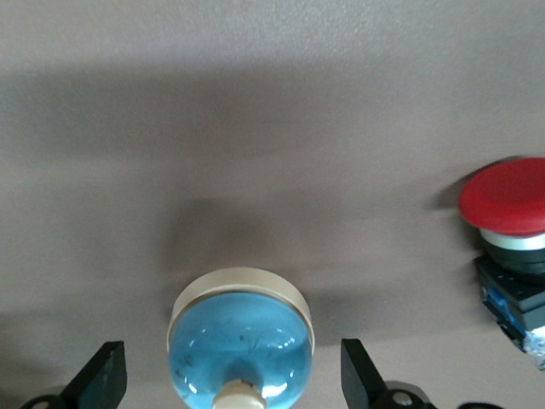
- from the fingertips, is the red push button at (517,239) under 5 centimetres away
- No.
- Distance between end-effector fingertips and the blue bell at (239,357)?
- About 3.3 centimetres.
